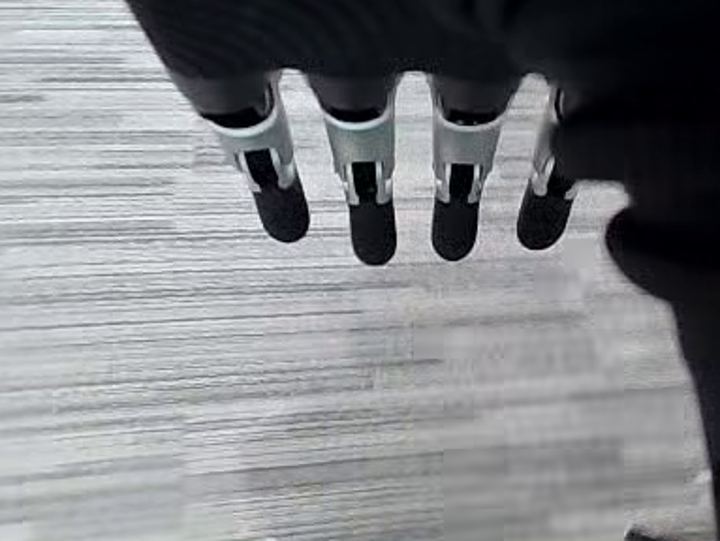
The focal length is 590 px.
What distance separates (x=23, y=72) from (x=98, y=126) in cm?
12.6

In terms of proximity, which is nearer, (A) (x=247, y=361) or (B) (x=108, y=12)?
(A) (x=247, y=361)

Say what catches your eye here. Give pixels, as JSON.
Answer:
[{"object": "grey plank floor", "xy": [10, 318]}]

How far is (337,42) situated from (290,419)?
0.548 meters

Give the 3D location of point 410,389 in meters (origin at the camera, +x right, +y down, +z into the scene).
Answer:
(0.054, 0.127, 0.611)

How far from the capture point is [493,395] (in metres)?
0.612

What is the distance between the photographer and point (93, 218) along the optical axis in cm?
68.8

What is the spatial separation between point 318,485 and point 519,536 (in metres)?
0.205

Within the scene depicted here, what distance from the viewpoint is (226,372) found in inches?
24.10

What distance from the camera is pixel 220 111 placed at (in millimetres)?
112

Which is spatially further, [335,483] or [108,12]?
[108,12]

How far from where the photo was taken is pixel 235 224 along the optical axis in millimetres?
692

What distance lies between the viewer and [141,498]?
556 millimetres

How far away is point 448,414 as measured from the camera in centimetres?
60.1

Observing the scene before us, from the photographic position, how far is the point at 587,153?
6.9cm

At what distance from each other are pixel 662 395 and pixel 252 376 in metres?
0.446

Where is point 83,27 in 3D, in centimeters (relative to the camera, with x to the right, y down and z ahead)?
(-34.9, -30.5, 81.2)

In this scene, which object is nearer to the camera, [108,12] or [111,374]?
[111,374]
